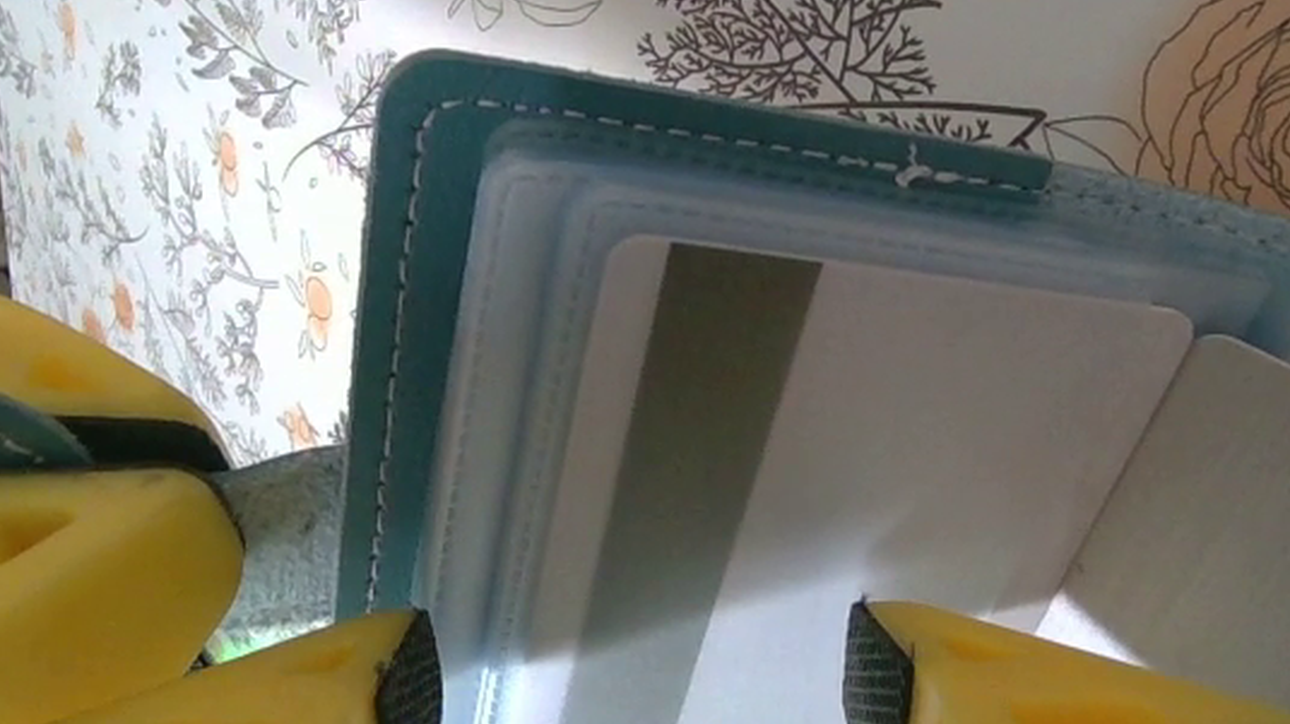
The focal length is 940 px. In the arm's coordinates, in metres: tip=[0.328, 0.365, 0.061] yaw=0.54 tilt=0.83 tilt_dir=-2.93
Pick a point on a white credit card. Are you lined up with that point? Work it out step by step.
White credit card: pixel (819, 436)
Spot straight below the gripper: (644, 648)
Offset right in the image ≈ 0.013 m
Offset up in the image ≈ 0.024 m
Image right, in the arm's axes = (cos(yaw), sin(yaw)) = (cos(0.54), sin(0.54)) = (0.858, 0.514)
Image up, in the arm's axes = (-sin(yaw), cos(yaw)) = (-0.514, 0.858)
Move = offset right × image right + offset up × image up = 0.013 × (0.858, 0.514) + 0.024 × (-0.514, 0.858) = (-0.001, 0.027) m
Target = tip + move = (0.328, 0.365) + (-0.001, 0.027) = (0.327, 0.392) m
Distance to move = √((-0.001)² + 0.027²) = 0.027 m
Lined up (within 0.02 m)? 0.027 ≥ 0.02, so no
